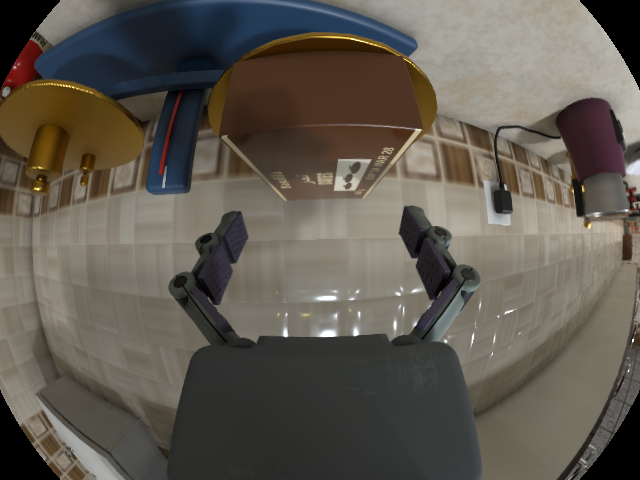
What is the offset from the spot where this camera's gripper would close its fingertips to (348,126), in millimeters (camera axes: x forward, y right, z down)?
(-62, 10, -33)

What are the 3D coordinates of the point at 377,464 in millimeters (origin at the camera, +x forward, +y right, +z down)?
(24, 11, 45)

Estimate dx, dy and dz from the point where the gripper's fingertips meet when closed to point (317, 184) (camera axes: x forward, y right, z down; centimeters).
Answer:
(2.7, -0.4, -3.2)

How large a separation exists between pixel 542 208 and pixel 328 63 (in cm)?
59.5

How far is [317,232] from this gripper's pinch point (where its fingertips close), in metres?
0.125

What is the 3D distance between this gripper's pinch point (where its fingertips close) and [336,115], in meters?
0.074

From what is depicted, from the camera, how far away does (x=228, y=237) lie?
115mm

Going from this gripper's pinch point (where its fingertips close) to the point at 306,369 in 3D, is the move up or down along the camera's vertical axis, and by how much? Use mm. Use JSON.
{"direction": "down", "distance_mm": 43}

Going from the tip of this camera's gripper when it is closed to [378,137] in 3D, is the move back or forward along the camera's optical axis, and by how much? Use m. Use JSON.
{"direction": "back", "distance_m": 0.054}

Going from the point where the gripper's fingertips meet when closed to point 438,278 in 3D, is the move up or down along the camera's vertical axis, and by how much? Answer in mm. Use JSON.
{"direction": "down", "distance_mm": 31}

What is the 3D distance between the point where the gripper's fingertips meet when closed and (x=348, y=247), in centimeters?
13.5

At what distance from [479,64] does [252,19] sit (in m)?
0.260

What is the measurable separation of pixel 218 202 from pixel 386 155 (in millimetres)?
223

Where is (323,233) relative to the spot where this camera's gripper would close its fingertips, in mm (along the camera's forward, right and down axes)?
(125, 3, 5)

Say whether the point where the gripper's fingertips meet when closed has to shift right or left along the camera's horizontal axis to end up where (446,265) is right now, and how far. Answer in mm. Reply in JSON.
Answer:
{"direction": "right", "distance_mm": 57}

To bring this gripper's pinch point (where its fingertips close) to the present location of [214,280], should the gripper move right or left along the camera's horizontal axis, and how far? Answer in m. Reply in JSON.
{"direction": "left", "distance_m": 0.055}

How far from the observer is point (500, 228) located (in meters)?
0.294

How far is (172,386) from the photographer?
23.8 cm

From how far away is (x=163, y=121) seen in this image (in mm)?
130

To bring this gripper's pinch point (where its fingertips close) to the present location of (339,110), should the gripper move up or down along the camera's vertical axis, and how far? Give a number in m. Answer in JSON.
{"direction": "up", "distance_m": 0.041}
